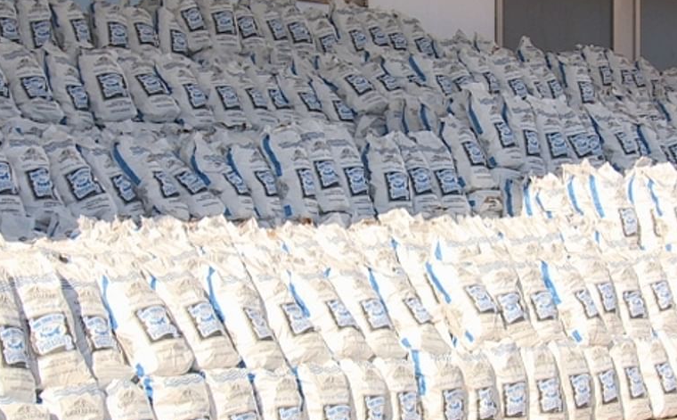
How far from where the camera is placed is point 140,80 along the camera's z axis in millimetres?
8886

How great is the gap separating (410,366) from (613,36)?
385 inches

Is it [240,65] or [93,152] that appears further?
[240,65]

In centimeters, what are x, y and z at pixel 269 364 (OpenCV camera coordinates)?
(-28, 63, 592)

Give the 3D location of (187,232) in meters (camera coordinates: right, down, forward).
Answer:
(-0.73, 0.11, 6.93)

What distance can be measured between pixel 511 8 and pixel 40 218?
316 inches

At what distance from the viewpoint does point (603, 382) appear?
23.3 ft

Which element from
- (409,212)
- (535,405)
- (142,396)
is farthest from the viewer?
(409,212)

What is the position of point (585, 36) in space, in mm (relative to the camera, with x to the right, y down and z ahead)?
(2601, -1827, 15027)

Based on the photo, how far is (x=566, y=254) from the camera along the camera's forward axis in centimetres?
751

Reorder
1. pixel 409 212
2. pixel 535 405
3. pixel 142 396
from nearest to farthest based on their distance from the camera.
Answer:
1. pixel 142 396
2. pixel 535 405
3. pixel 409 212

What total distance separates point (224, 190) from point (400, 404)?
7.20 ft

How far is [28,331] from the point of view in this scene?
5.35 m

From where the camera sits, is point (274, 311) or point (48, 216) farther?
point (48, 216)

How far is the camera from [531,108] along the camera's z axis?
9748 mm

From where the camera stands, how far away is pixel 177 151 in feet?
27.1

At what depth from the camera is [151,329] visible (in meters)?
5.64

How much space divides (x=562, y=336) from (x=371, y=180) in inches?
79.7

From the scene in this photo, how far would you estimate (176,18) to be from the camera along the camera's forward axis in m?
10.1

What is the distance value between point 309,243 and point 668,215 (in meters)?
2.68

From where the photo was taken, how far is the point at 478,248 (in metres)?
7.17

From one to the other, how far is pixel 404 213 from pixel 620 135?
9.97 ft

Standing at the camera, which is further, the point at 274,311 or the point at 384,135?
the point at 384,135
